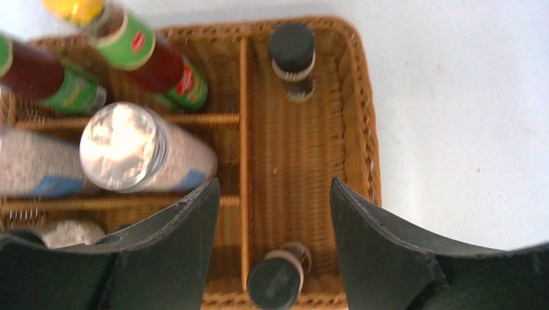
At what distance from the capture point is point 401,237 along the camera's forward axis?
3.00 inches

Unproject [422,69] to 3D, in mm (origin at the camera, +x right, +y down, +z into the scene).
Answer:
(178, -105, 339)

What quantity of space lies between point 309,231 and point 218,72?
22.3 cm

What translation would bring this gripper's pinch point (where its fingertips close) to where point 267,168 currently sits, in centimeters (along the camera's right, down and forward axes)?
(-1.0, -0.1, 17.9)

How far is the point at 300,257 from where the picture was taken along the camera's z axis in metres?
0.291

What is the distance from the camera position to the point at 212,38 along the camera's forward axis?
0.994ft

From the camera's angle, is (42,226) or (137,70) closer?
(137,70)

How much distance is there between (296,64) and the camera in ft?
0.787

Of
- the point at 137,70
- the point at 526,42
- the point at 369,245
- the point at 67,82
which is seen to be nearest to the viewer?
the point at 369,245

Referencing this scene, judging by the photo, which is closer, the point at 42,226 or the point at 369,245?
the point at 369,245

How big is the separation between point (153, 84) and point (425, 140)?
0.980ft

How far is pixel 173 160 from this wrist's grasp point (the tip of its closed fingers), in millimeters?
102

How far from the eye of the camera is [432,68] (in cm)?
33.9

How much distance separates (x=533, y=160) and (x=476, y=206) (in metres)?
0.085

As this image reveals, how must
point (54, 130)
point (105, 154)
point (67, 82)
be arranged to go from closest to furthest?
point (105, 154)
point (67, 82)
point (54, 130)

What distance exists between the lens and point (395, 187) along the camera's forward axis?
12.70 inches

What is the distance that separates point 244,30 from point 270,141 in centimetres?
12.6

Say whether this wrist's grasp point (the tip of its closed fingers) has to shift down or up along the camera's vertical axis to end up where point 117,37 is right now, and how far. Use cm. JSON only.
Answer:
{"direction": "up", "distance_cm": 9.8}

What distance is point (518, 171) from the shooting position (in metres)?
0.315

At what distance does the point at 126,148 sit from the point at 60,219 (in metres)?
0.219

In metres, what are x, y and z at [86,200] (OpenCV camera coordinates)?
(-0.196, 0.047, 0.285)

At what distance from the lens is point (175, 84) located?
0.261 m

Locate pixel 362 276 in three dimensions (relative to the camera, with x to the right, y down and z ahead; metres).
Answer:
(0.029, 0.042, 0.096)

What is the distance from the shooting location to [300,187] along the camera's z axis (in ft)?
1.060

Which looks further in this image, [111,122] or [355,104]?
[355,104]

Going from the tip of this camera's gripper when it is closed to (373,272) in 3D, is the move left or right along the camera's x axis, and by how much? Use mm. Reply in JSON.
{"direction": "right", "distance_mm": 31}

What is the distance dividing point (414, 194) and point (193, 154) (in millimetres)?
247
